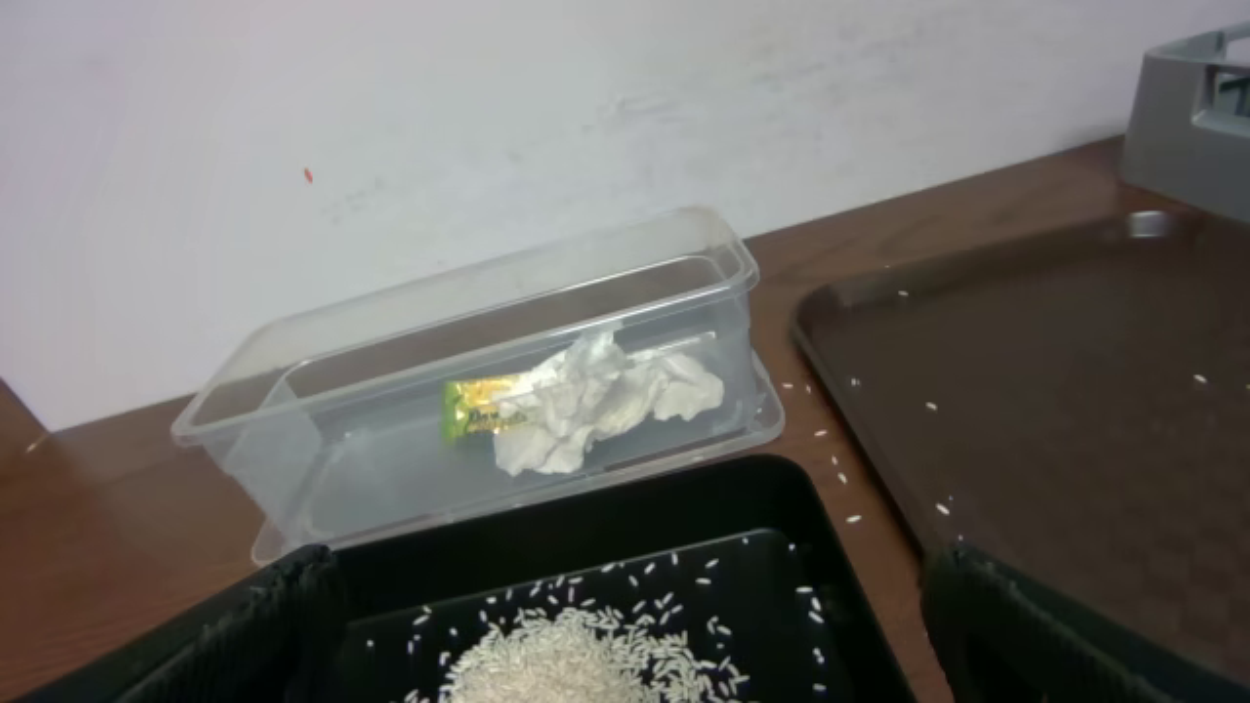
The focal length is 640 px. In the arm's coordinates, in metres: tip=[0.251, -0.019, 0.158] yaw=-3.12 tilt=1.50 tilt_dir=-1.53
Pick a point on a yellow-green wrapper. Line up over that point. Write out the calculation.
Yellow-green wrapper: at (479, 407)
Going straight down, the gripper lands: below the picture
Offset right in the picture ≈ -0.108 m
Offset up in the picture ≈ 0.221 m
Picture right, in the arm's axes = (cos(yaw), sin(yaw)) = (cos(-3.12), sin(-3.12)) = (-1.000, -0.022)
Picture up, in the arm's axes = (-sin(yaw), cos(yaw)) = (0.022, -1.000)
Move = offset right × picture right + offset up × picture up = -0.108 × (-1.000, -0.022) + 0.221 × (0.022, -1.000) = (0.113, -0.219) m
Target = tip + move = (0.251, -0.019) + (0.113, -0.219) = (0.364, -0.238) m
Length of the move = √(0.113² + (-0.219)²) = 0.246 m
Lined up to begin with (within 0.02 m)? 0.246 ≥ 0.02, so no
